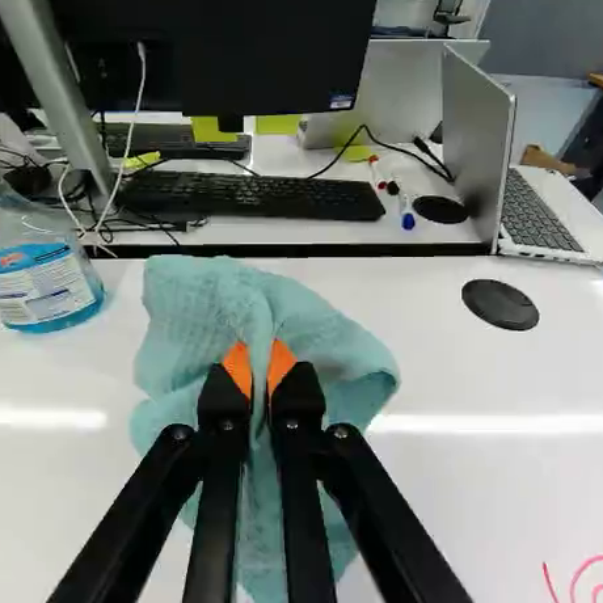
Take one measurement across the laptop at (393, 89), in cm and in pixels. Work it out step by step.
Real size ≈ 21.6 cm
Edge pixels: (390, 39), (398, 141)
Apparent size = √((398 − 390)² + (141 − 39)²) = 102 px
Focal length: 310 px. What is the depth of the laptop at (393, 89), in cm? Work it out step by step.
Depth = focal length × real size ÷ apparent size = 310 × 21.6 ÷ 102 = 65.6 cm
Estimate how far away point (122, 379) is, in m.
0.328
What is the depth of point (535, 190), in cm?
56.4
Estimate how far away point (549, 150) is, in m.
2.030
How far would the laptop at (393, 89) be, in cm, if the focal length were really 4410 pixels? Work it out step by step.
Depth = focal length × real size ÷ apparent size = 4410 × 21.6 ÷ 102 = 933.9 cm
